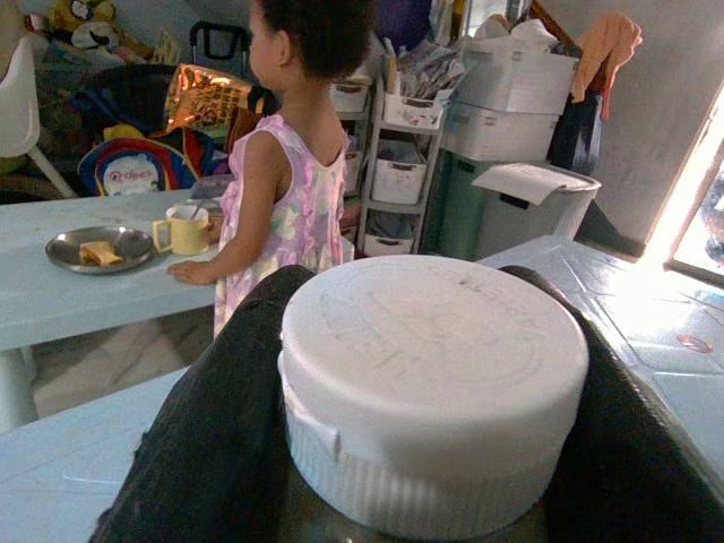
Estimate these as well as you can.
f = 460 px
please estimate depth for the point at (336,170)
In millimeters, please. 834 mm, roughly.
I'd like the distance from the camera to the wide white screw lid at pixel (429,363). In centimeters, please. That's 6.1 cm.
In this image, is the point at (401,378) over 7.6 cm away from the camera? Nope.
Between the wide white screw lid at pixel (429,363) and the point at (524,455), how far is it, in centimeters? I'd say 2.0 cm.
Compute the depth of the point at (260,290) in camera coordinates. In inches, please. 3.1 in or so.
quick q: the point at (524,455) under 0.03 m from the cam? Nope.
